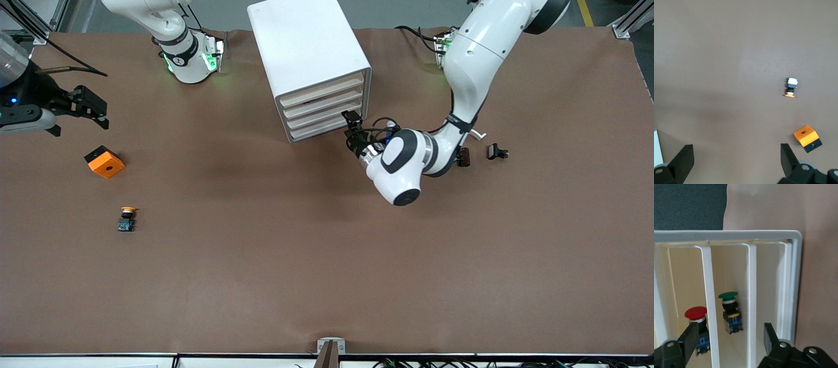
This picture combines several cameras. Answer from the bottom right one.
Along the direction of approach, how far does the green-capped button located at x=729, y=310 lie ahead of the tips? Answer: About 125 millimetres
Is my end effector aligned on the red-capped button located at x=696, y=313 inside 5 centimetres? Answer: No
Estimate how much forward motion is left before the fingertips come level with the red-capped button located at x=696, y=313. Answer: About 105 millimetres
